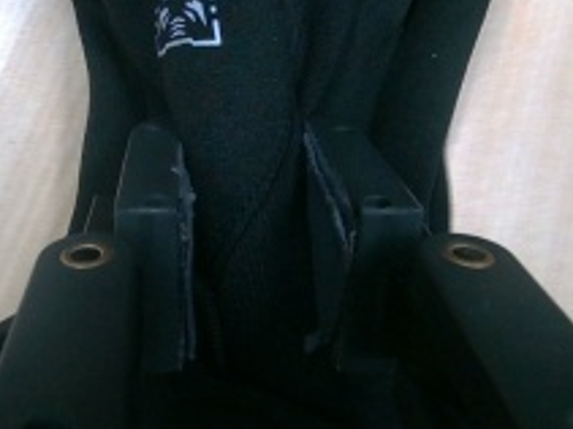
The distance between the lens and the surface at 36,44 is 4.6 in.
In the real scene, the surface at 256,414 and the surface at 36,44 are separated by 3.3 in, point to point.
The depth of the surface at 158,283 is 3.1 in.
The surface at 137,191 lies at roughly 3.1 in from the camera.
